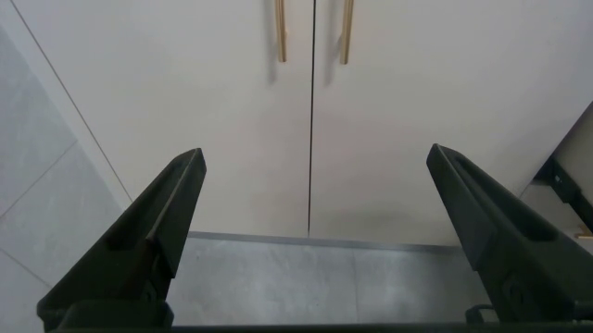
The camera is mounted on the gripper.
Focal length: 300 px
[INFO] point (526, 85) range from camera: 0.406 m.
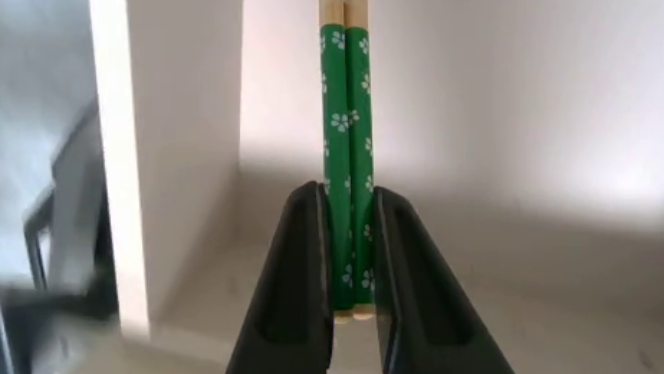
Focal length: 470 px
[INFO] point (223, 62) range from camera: 0.296 m.
